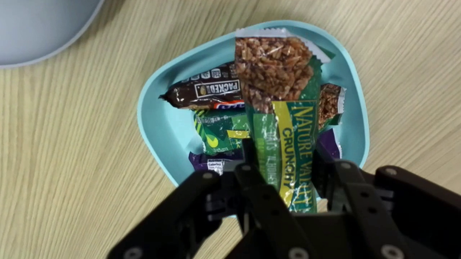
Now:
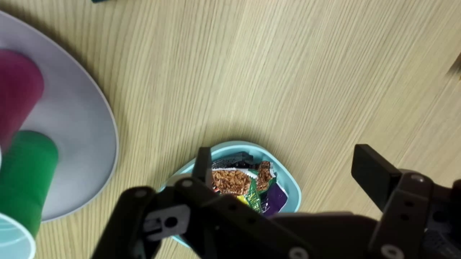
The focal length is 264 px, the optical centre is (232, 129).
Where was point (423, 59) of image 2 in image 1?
out of view
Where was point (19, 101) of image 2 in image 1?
out of view
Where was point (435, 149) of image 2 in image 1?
out of view
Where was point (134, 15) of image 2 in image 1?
out of view
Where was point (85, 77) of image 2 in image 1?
out of view
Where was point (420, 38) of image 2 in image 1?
out of view
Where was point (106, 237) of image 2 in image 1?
on the gripper
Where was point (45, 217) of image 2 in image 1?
out of view
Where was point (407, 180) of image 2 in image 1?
on the gripper
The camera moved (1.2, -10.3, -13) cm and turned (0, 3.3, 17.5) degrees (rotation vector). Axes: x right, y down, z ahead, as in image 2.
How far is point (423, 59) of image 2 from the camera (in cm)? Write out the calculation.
Same point in image 1: out of view, so can't triangulate
Depth ≈ 32.4 cm
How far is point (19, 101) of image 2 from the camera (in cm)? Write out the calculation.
Same point in image 1: out of view, so can't triangulate
Depth ≈ 21.3 cm
